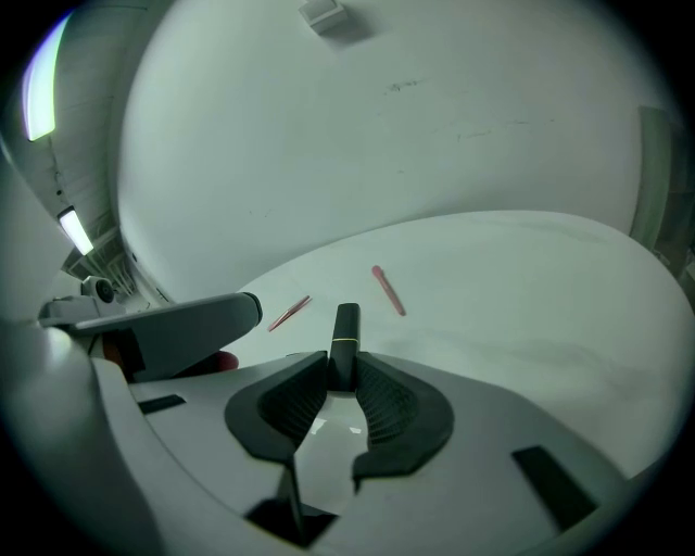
**Question:** Could you work out the distance between point (226, 275) and point (386, 177)? (Unit: mm) Answer in JSON.
**Answer:** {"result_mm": 972}

**Question:** Distance of point (336, 167) from camera < 550mm? Answer in JSON.
**Answer:** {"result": true}

**Question:** in the picture how much farther away point (226, 275) is than point (425, 248)
(Unit: mm) Answer in JSON.
**Answer:** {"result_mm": 556}

**Question:** Of the two, the black lipstick tube at (345, 335) and point (287, 188), which is closest to the camera? Answer in JSON.
**Answer:** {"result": "black lipstick tube at (345, 335)"}

**Question:** Distance of point (485, 351) from camera < 300mm? Answer in JSON.
**Answer:** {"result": true}

**Question:** Calculate the distance from point (336, 167) to the black lipstick tube at (345, 335). (Unit: mm) Answer in JSON.
**Answer:** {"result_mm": 428}

**Question:** Could you check if point (254, 160) is closer to the camera than 200mm? Answer in JSON.
**Answer:** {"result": false}

